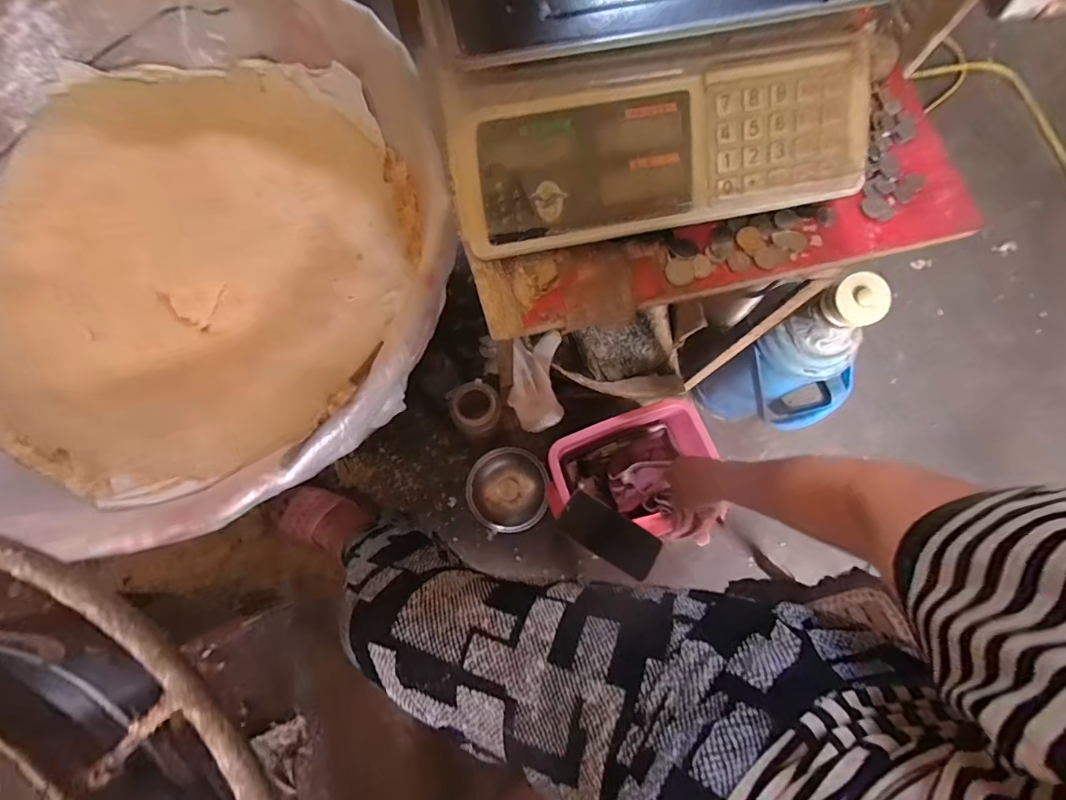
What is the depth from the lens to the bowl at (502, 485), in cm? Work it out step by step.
Opposite edges: (507, 446), (507, 533)
Physical size across the line of sight ≈ 16.1 cm
Size in pixels = 533 − 446 = 87 px
Focal length ≈ 480 px
Distance = focal length × physical size ÷ size in pixels = 480 × 16.1 ÷ 87 = 88.8 cm
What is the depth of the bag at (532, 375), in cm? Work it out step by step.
Opposite edges: (542, 335), (545, 430)
Physical size across the line of sight ≈ 16.0 cm
Size in pixels = √((545 − 542)² + (430 − 335)²) = 95 px
Distance = focal length × physical size ÷ size in pixels = 480 × 16.0 ÷ 95 = 80.8 cm
